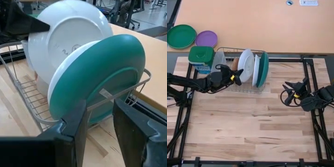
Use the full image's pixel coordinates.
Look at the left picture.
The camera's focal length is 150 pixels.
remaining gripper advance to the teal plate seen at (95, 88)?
5.7 inches.
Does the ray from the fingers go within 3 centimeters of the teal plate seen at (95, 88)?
Nope.
